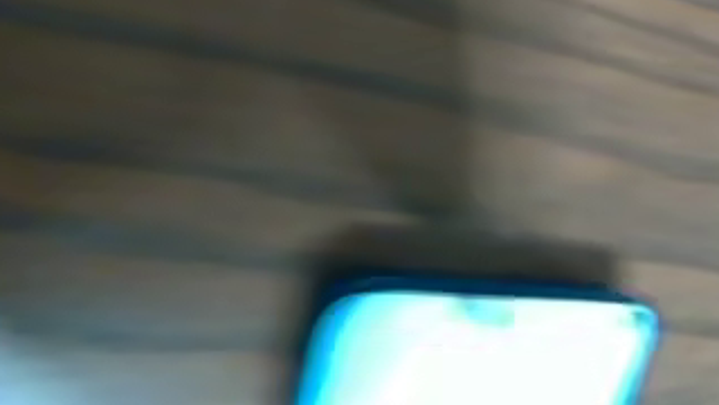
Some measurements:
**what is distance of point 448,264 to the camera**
124 millimetres

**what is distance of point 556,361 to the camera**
131 millimetres

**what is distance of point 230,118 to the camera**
97 millimetres

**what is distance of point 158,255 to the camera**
96 millimetres

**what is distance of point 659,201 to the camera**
151 millimetres

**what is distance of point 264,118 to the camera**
99 millimetres

